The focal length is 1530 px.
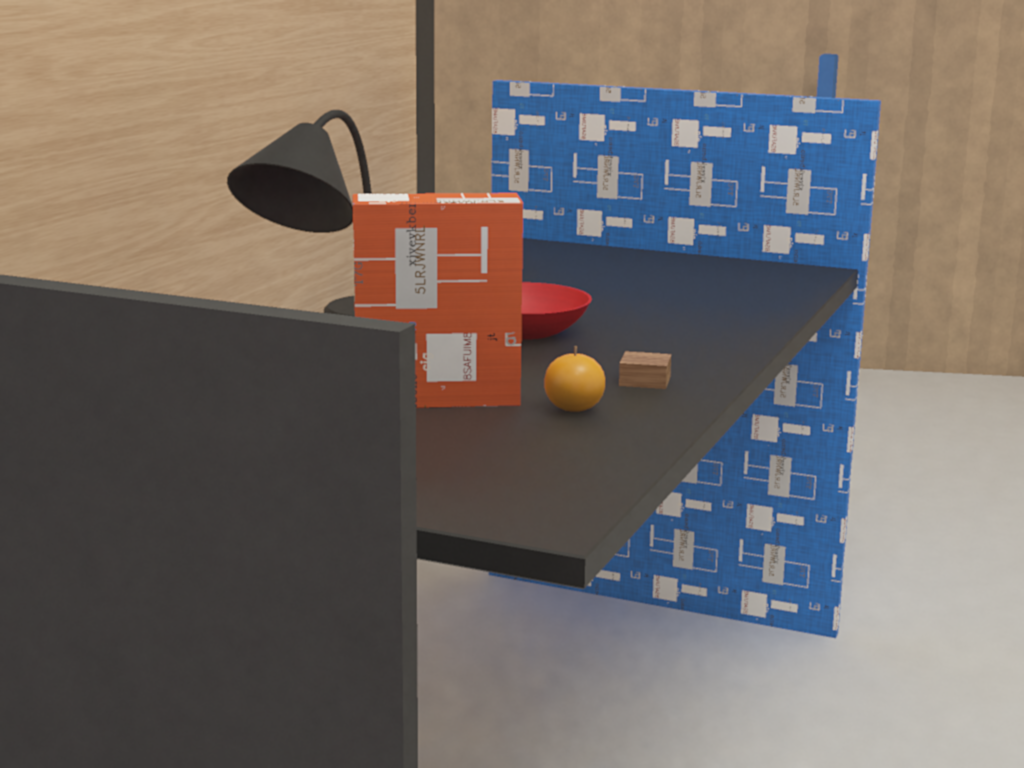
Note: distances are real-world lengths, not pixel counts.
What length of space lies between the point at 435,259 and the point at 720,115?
0.890 m

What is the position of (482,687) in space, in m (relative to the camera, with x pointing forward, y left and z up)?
(2.307, 0.044, -0.457)

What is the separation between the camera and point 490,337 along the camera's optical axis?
1611 millimetres

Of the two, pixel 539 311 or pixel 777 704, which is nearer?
pixel 539 311

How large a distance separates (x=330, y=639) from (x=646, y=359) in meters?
0.849

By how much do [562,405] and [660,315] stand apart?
45.7cm

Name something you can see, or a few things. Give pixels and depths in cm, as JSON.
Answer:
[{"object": "block", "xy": [645, 370], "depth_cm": 170.1}]

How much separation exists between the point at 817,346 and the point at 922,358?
5.593 feet

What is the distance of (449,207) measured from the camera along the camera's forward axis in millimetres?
1566

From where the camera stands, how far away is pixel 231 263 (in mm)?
2082

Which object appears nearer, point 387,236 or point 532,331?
point 387,236

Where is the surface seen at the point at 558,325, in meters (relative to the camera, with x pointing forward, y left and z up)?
(1.871, -0.057, 0.071)

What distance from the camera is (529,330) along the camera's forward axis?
1864 mm

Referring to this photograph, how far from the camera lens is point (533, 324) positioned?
6.083 ft

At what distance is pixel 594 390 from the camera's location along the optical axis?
5.231ft

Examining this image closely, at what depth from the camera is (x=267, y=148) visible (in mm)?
1703

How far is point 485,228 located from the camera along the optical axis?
1576mm
